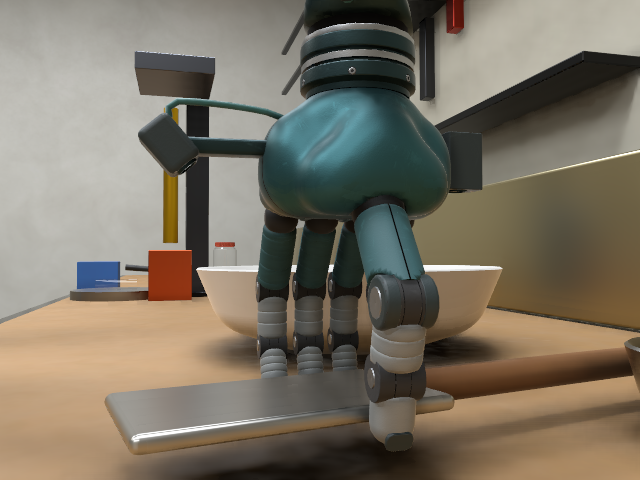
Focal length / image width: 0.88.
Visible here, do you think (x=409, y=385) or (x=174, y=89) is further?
(x=174, y=89)

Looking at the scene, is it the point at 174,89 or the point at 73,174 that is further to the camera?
the point at 73,174

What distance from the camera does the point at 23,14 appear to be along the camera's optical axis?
196.56 inches

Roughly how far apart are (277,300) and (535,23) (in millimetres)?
1938

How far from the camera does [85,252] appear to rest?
5.06 meters

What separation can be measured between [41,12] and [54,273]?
7.580 feet

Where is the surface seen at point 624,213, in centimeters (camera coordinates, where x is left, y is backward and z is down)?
(-42.8, -79.9, -3.7)

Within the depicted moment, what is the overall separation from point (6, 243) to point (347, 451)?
5.35 m

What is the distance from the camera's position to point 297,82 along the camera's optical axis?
559.6cm

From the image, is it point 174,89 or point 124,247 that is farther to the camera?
point 124,247

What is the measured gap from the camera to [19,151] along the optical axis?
4.95 meters

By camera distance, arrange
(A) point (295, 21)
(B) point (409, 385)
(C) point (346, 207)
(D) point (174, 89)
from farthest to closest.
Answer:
(A) point (295, 21)
(D) point (174, 89)
(C) point (346, 207)
(B) point (409, 385)

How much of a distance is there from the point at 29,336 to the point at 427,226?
94.8 cm

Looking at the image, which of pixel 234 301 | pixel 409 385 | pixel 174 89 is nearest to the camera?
pixel 409 385

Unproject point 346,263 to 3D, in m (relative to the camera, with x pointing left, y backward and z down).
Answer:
(-0.016, -0.334, 0.014)

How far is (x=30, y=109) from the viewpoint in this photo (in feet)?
16.35

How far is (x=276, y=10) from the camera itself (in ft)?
18.26

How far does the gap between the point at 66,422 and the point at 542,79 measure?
1.59 meters

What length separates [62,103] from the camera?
16.572ft

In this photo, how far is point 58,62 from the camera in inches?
198.93

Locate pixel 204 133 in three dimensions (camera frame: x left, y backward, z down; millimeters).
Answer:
(314, -1545, -289)

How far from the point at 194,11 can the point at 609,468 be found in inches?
225.45

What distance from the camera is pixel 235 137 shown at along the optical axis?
542.7cm
